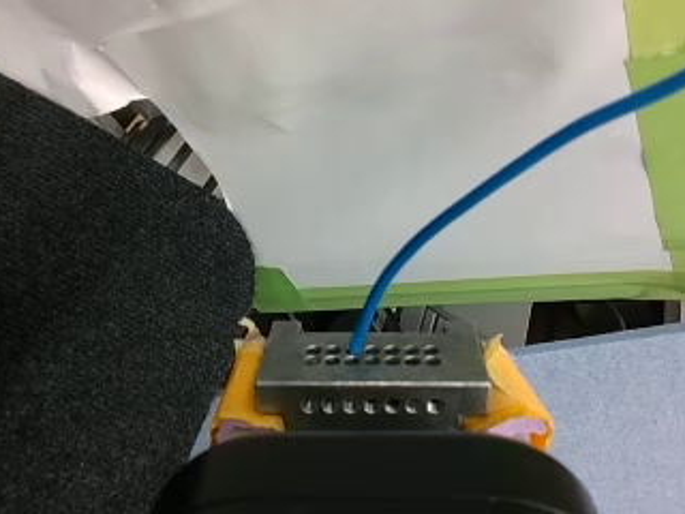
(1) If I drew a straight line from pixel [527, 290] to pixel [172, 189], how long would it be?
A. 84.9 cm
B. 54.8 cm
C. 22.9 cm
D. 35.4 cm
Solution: C
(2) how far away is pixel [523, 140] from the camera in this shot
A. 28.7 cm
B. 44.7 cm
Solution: A
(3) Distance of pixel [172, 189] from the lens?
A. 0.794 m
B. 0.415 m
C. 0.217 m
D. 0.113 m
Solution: B
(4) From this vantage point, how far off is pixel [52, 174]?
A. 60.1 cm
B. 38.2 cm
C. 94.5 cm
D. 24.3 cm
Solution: B
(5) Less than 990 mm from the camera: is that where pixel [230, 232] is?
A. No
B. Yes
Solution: B
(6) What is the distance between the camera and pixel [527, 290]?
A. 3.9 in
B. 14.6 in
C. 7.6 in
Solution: B
